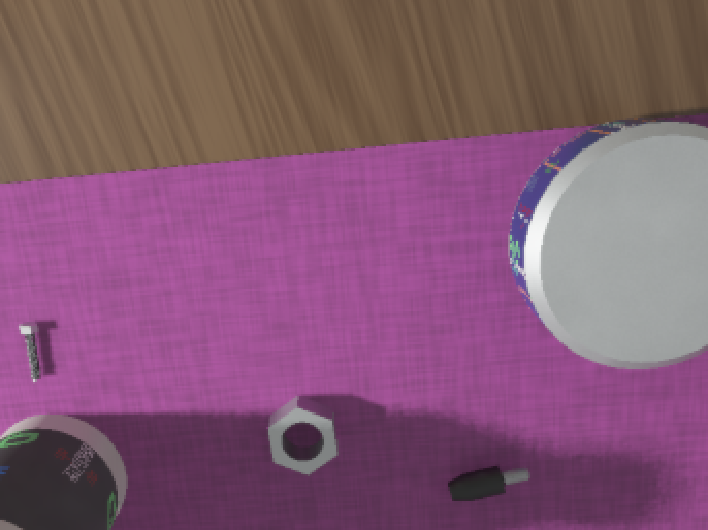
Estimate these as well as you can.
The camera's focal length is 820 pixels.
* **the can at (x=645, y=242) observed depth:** 0.282 meters
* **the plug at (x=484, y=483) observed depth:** 0.326 meters
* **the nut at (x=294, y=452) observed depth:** 0.324 meters
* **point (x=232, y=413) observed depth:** 0.328 meters
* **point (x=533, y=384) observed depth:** 0.329 meters
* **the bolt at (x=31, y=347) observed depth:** 0.315 meters
